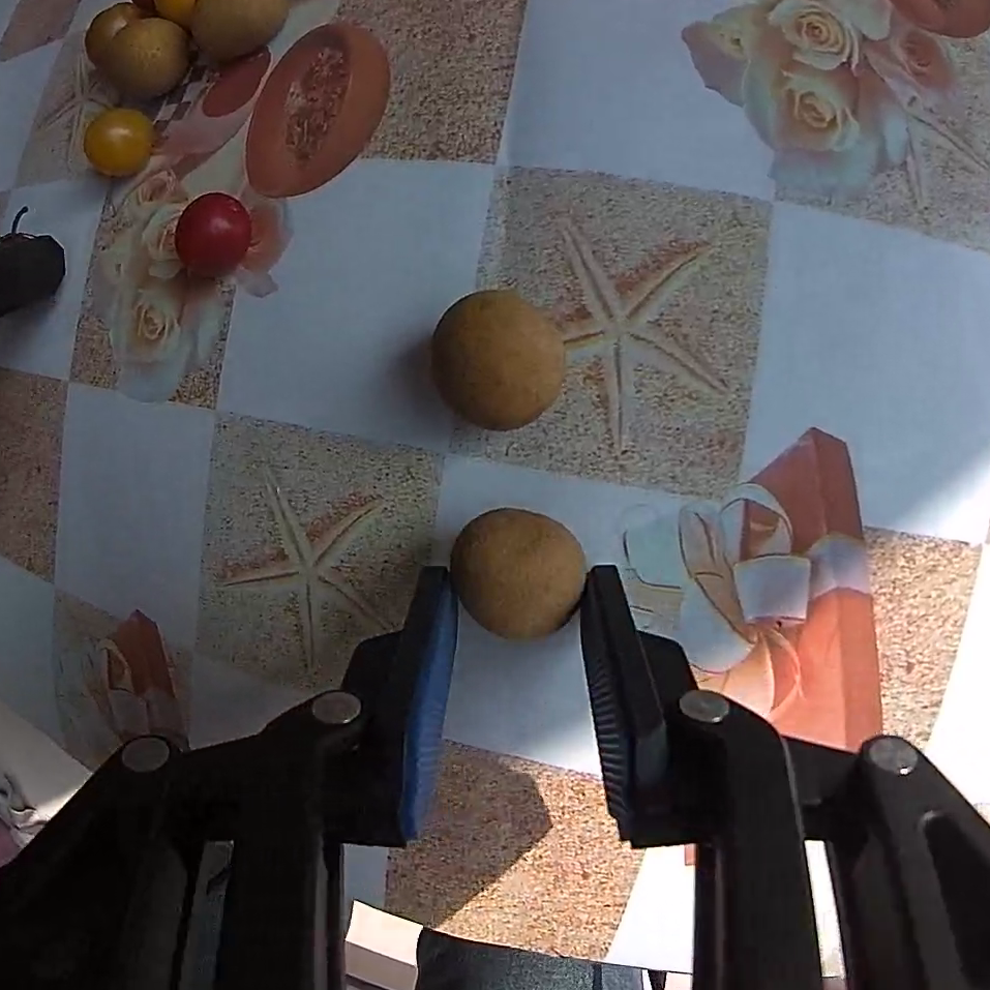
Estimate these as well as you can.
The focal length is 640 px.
Q: How wide do my fingers need to spread to hold the tan round fruit located at (516, 564)?
A: About 1.0in.
Q: Estimate how far the tan round fruit located at (516, 564) lies from the brown round fruit located at (148, 55) in the physical scene.
A: About 6.6in.
Q: Which object has the greater depth, the tan round fruit located at (516, 564) or the brown round fruit located at (148, 55)?
A: The brown round fruit.
